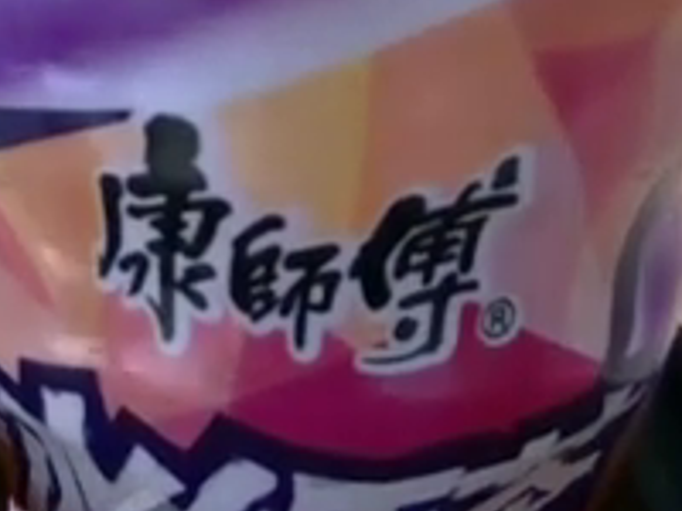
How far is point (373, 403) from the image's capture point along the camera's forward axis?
0.072 metres

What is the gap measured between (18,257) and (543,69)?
1.32 inches

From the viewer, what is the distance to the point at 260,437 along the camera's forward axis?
7.2 cm

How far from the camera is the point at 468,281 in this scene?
2.72 inches

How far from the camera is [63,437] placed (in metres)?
0.076

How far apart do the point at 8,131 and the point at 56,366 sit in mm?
17

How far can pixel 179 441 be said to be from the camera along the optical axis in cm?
7.3

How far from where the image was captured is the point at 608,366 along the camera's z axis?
7.8cm

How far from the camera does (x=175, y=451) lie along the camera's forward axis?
0.073m

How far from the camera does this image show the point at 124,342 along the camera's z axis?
7.0 centimetres

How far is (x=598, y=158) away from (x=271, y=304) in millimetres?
21

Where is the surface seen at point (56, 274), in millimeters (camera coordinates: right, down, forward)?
(-18, 1, 69)

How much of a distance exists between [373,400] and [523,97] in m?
0.021

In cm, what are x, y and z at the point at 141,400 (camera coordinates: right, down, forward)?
(-1.3, 0.9, 7.1)

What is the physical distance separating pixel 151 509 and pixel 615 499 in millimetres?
38

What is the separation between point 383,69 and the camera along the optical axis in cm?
6.1

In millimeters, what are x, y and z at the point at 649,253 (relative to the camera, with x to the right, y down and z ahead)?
(19, 0, 75)
